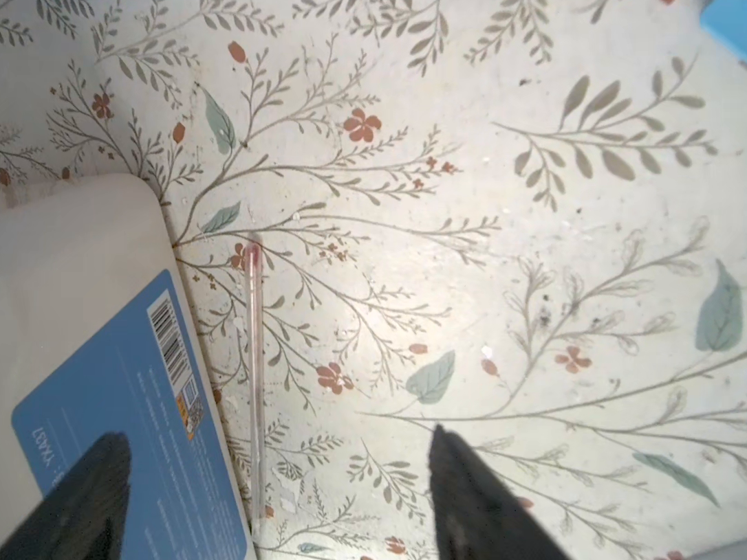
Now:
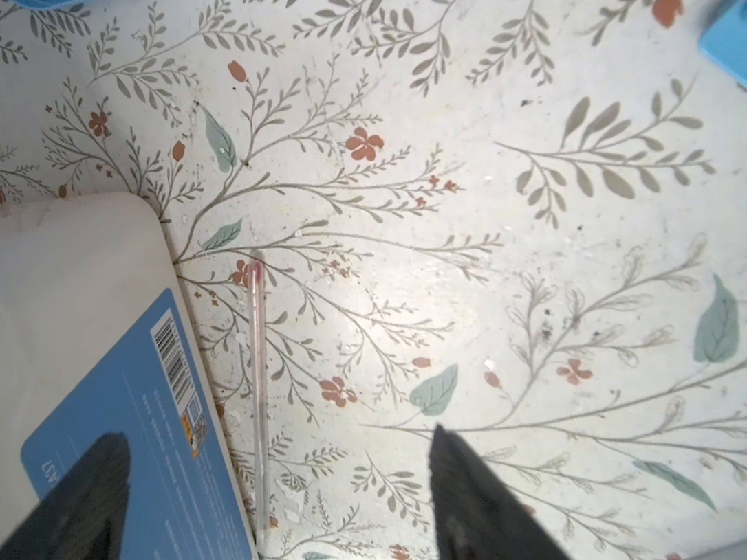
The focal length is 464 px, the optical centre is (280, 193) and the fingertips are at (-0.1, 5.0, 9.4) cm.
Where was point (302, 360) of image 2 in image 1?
[299, 346]
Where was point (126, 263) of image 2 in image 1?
[124, 242]
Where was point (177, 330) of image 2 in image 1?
[174, 312]
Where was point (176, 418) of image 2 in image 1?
[171, 398]
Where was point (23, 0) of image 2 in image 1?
out of view
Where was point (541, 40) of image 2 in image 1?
[540, 17]
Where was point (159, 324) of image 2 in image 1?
[156, 304]
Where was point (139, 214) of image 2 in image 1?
[138, 195]
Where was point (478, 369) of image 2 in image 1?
[475, 356]
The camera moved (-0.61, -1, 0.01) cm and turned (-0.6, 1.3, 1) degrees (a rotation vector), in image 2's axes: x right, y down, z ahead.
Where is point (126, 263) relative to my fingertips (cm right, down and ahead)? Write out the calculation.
Match in image 1: (124, 242)
Lens distortion: small, but non-square pixels can throw off triangulation
Estimated depth: about 21.0 cm
Right of the camera: about -6.9 cm
Down from the camera: about 3.0 cm
From the fingertips = (right, down, depth) - fingertips = (-6.9, 3.0, 21.0) - (-0.1, 5.0, 9.4) = (-6.8, -2.0, 11.6) cm
Between the fingers? no
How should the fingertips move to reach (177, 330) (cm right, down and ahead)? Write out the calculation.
Match in image 1: (174, 312)
Lens distortion: small, but non-square pixels can throw off triangulation
Estimated depth: about 23.9 cm
Right of the camera: about -5.3 cm
Down from the camera: about 6.6 cm
From the fingertips = (right, down, depth) - fingertips = (-5.3, 6.6, 23.9) - (-0.1, 5.0, 9.4) = (-5.2, 1.6, 14.5) cm
Between the fingers? no
